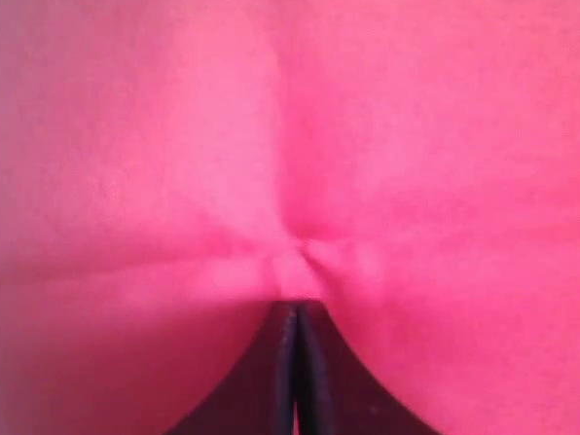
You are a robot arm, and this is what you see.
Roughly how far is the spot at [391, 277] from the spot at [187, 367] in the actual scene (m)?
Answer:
0.056 m
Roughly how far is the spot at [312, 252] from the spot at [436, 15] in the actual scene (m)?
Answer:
0.062 m
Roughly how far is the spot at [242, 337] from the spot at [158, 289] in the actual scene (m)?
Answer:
0.024 m
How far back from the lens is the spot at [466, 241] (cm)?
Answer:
11.2 cm
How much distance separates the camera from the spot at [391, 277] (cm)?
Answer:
11.4 cm
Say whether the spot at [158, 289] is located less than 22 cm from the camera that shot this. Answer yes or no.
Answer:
yes
